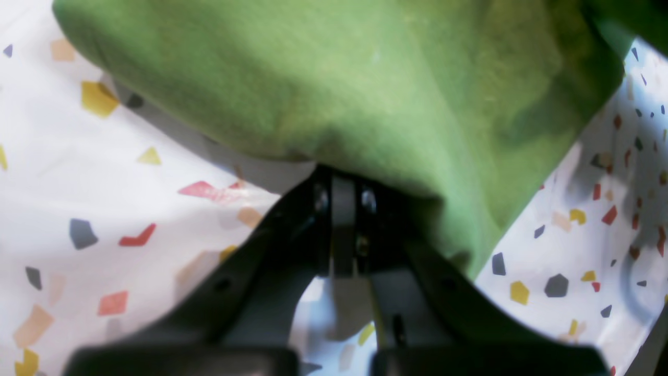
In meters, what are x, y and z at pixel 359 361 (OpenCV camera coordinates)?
(0.008, 0.068, 0.112)

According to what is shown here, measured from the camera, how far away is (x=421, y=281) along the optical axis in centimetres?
6.5

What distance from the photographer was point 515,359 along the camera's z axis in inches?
1.53

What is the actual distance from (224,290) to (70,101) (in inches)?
3.06

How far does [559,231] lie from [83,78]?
0.210 m

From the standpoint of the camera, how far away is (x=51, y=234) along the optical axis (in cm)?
8.2

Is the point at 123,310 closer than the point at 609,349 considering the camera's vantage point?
Yes

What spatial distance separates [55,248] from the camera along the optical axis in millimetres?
83

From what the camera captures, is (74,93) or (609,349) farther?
(609,349)

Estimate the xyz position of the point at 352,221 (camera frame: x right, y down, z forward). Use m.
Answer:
(0.004, 0.010, 0.094)

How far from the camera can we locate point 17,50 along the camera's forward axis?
3.14 inches

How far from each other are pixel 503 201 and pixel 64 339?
0.169 m

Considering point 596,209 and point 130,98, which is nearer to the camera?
point 130,98

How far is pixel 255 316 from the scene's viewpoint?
0.216 feet

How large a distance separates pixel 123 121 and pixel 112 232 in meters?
0.035

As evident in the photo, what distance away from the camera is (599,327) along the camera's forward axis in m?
0.161

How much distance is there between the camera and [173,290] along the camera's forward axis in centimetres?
9.2

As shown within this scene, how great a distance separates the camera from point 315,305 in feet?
0.349

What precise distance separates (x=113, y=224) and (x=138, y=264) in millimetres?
15

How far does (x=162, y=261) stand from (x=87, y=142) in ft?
0.143

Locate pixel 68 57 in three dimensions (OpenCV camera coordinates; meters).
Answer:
(-0.082, -0.041, 0.084)
